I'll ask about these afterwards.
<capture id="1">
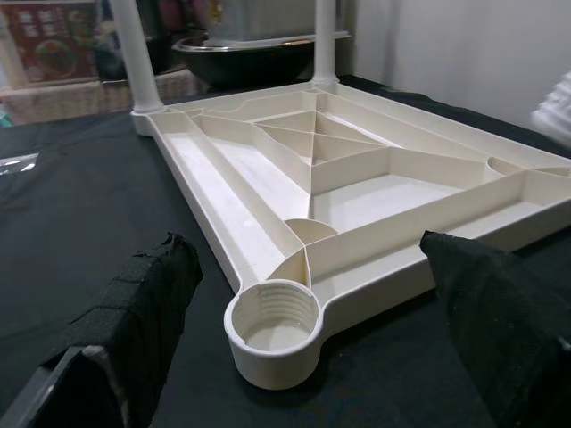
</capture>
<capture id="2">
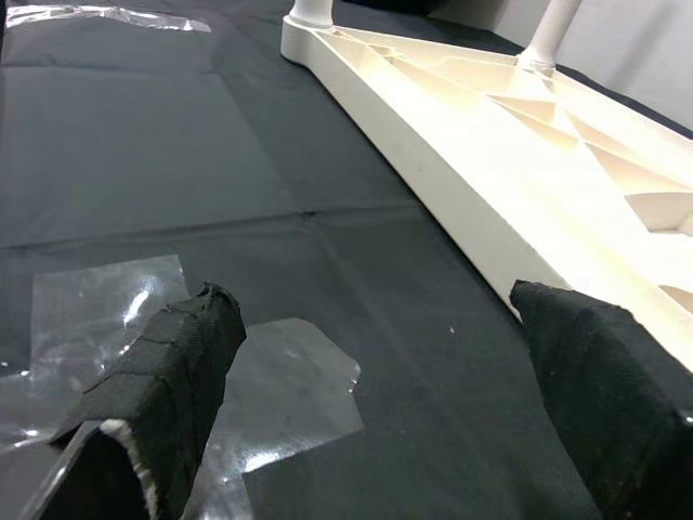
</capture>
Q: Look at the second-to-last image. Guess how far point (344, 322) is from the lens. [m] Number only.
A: 0.203
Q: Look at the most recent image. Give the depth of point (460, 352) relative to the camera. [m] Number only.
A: 0.181
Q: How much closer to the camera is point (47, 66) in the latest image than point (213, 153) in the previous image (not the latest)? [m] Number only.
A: 0.119
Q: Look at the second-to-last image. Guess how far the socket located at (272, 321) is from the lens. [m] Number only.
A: 0.203
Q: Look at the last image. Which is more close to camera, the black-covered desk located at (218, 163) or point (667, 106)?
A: black-covered desk located at (218, 163)
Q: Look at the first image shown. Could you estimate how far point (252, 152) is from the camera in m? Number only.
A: 0.445
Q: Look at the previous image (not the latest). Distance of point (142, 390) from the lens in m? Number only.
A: 0.070
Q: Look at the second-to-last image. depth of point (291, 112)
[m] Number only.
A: 0.588
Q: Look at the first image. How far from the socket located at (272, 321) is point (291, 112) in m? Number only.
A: 0.446
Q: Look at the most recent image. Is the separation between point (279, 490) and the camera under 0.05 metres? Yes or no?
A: no
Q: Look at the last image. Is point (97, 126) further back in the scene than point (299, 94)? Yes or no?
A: no
